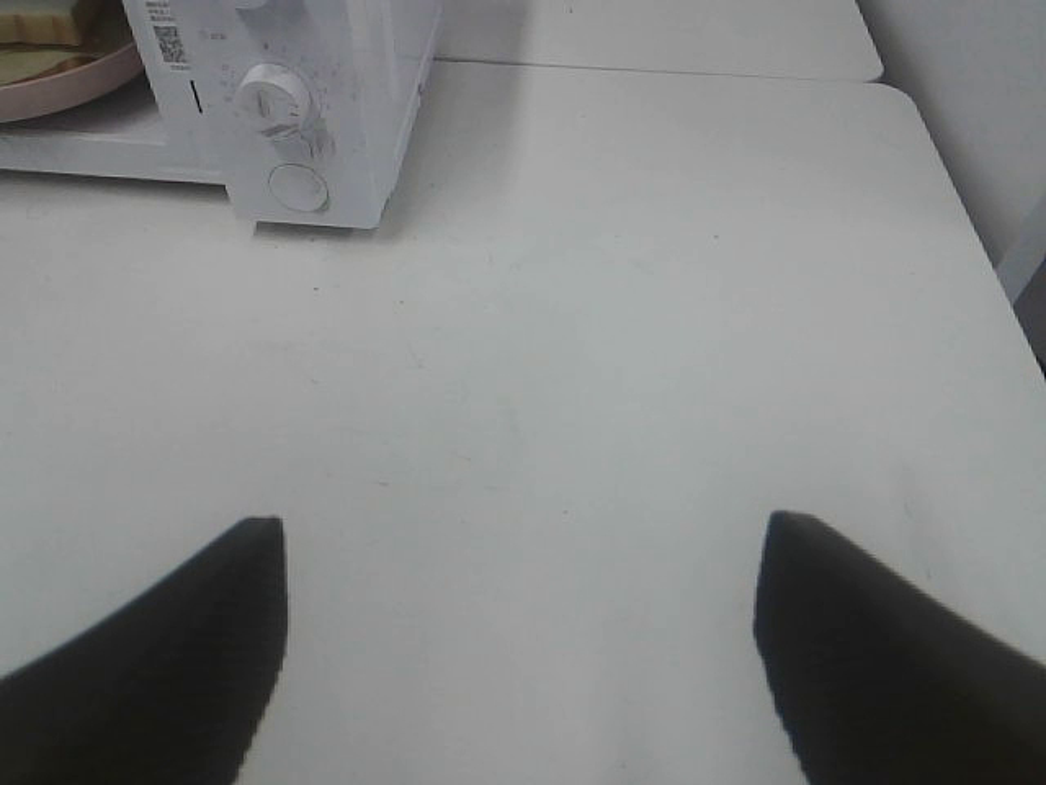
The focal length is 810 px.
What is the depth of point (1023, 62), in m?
0.568
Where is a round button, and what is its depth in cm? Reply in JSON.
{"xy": [299, 188], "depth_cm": 50.7}
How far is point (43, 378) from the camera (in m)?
0.460
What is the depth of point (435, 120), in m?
0.644
